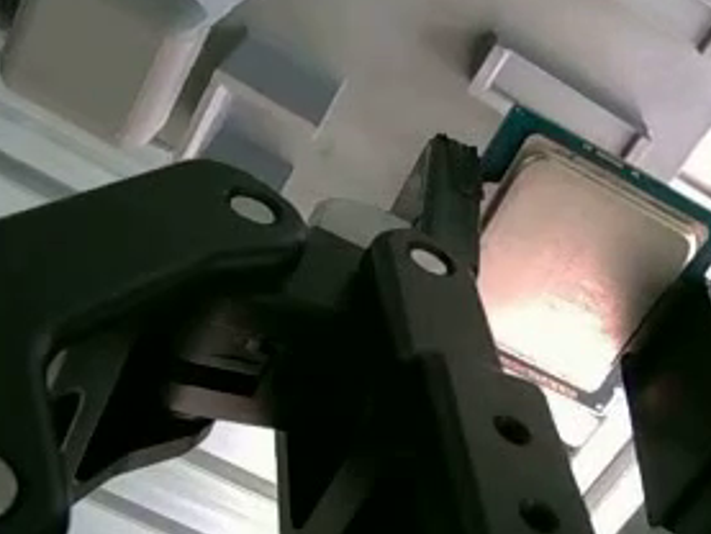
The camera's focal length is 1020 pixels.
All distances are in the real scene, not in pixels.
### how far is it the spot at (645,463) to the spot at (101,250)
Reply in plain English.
Roughly 0.080 m in a straight line.

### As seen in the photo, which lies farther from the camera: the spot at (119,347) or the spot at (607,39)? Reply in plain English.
The spot at (607,39), it's more distant.

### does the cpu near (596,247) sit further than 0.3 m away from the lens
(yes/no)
no

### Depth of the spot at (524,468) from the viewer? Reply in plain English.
The depth is 0.082 m.

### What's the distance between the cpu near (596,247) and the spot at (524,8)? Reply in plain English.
They're about 0.185 m apart.

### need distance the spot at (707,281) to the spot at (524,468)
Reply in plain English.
Just about 0.074 m.

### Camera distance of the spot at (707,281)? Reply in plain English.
I'd say 0.144 m.

